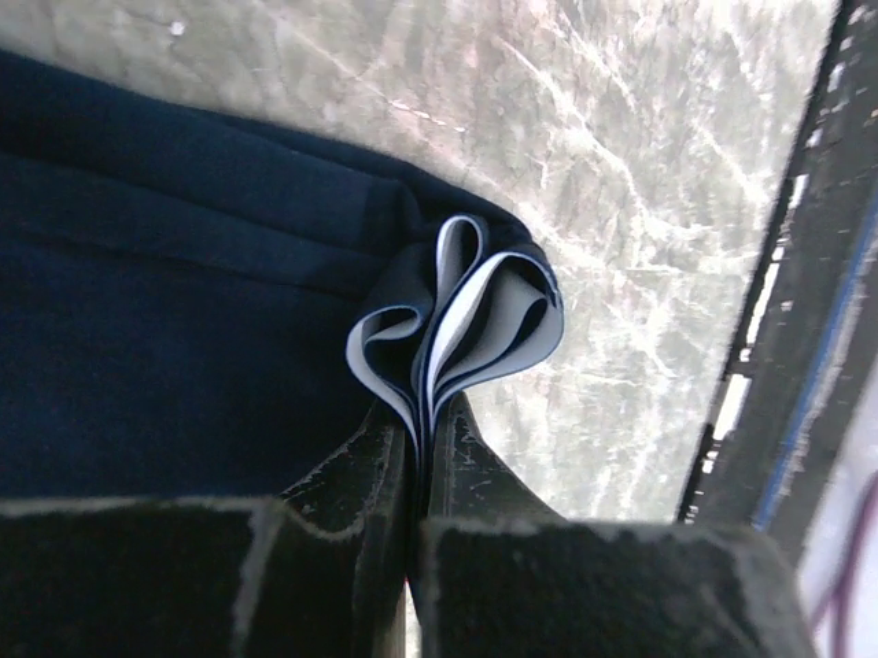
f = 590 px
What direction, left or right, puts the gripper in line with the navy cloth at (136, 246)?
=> It's left for the navy cloth at (136, 246).
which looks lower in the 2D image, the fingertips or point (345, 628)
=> In the 2D image, point (345, 628) appears lower than the fingertips.
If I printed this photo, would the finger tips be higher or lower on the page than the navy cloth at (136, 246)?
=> The finger tips are lower in the photo.
